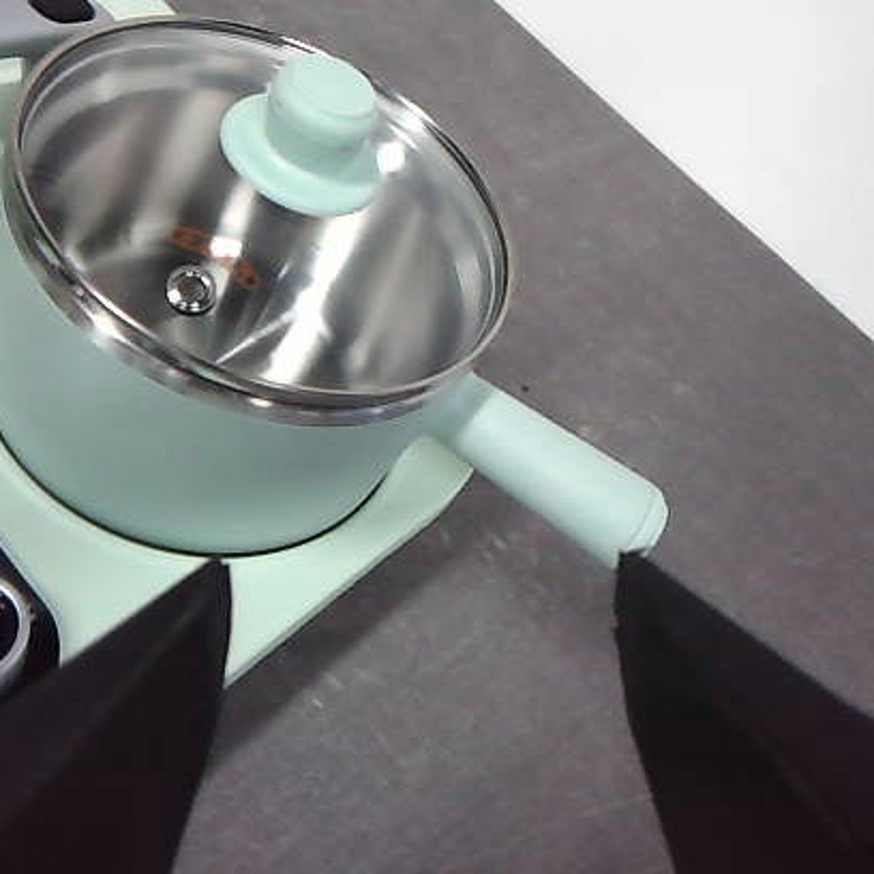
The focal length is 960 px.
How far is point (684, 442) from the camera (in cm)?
53.9
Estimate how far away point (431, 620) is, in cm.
40.2
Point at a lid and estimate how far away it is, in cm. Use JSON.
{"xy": [373, 275], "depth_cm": 32.3}
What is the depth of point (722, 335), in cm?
61.9
